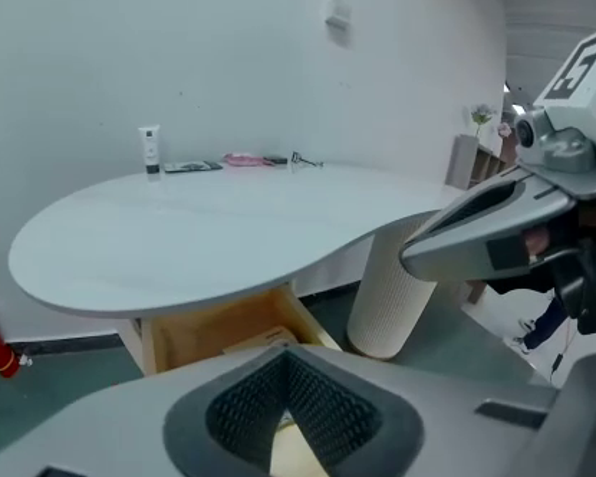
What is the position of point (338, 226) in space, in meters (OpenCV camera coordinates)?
(0.048, -0.014, 0.255)

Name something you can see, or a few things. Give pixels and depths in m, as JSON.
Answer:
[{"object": "drawer", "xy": [201, 334], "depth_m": 0.325}, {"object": "ribbed table pedestal", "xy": [388, 299], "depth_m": 0.751}]

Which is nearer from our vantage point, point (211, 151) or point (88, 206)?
point (88, 206)

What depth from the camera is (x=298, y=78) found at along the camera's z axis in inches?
24.72

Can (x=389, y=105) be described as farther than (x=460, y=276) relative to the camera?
Yes

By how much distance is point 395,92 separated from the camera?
2.678 ft

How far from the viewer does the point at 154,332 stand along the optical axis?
0.783 feet

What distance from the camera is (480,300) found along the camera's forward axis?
1434 mm

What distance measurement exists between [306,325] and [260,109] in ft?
2.116

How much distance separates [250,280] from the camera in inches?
5.85

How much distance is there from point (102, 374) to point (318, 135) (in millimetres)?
1213

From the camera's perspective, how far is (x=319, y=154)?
789mm

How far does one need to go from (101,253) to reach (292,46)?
30.80 inches

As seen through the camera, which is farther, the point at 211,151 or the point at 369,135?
the point at 369,135

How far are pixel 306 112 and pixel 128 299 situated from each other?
76.6 cm

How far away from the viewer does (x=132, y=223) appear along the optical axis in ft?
0.696

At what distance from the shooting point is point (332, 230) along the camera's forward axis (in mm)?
243

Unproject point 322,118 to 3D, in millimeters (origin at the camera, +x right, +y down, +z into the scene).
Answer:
(93, -435, 729)
